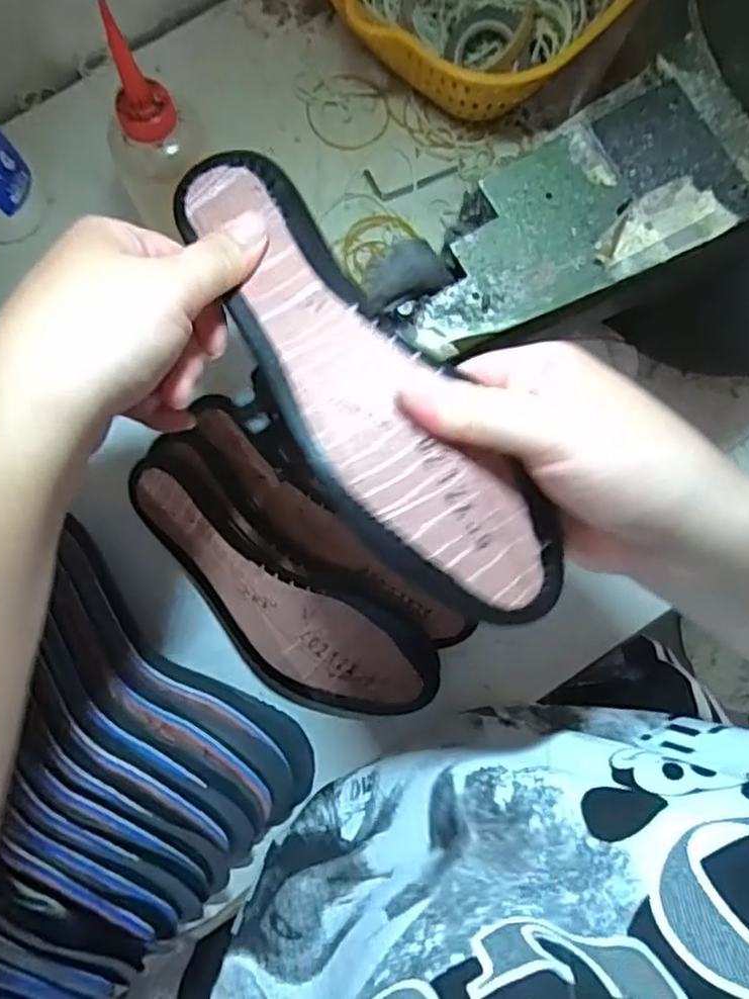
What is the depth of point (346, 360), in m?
0.26
